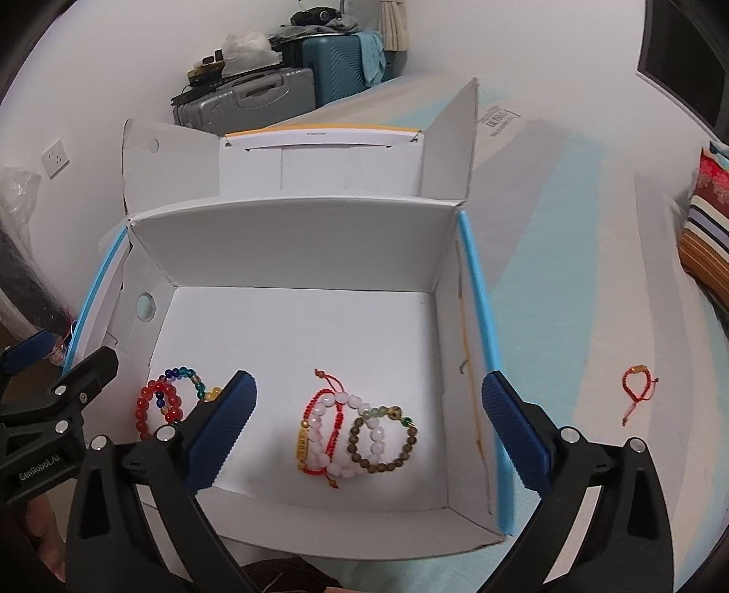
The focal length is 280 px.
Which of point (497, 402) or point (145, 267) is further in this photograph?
point (145, 267)

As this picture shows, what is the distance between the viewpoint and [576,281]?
13.47 inches

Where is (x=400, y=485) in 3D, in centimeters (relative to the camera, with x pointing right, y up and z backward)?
(2.3, -15.9, -19.9)

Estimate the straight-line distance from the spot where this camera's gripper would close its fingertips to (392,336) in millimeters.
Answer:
151

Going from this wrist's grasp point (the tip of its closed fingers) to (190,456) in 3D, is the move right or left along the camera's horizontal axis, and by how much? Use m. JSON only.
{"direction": "left", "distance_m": 0.051}

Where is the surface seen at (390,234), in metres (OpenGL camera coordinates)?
(0.016, 0.055, -0.239)

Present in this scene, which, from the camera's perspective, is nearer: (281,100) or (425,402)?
(425,402)

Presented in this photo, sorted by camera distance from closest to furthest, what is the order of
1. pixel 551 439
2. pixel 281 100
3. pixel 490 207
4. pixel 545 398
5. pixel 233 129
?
pixel 551 439, pixel 545 398, pixel 490 207, pixel 233 129, pixel 281 100

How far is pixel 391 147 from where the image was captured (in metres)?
0.397

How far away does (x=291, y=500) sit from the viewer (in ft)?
0.615

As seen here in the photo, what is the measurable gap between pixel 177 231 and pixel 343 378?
0.732 feet

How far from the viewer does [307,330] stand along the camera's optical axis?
11.03 inches

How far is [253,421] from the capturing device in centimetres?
22.6

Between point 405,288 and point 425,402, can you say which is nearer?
point 425,402

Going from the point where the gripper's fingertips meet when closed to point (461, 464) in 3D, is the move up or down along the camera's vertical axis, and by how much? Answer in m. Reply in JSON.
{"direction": "down", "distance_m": 0.086}

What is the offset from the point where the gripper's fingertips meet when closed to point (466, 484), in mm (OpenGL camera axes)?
(64, -94, -27)

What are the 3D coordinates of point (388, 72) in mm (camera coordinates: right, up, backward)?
(72, 1024, -979)

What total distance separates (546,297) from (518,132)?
0.676 m

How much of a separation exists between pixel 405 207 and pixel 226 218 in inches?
6.20

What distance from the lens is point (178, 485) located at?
0.043m

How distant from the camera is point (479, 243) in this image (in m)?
0.373

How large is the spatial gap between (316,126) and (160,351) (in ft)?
1.314

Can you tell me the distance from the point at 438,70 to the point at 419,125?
599 mm

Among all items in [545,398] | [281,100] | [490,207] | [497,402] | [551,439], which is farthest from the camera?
[281,100]

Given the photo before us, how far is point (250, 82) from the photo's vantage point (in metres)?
0.605

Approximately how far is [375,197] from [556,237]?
372 millimetres

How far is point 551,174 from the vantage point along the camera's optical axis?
56.1cm
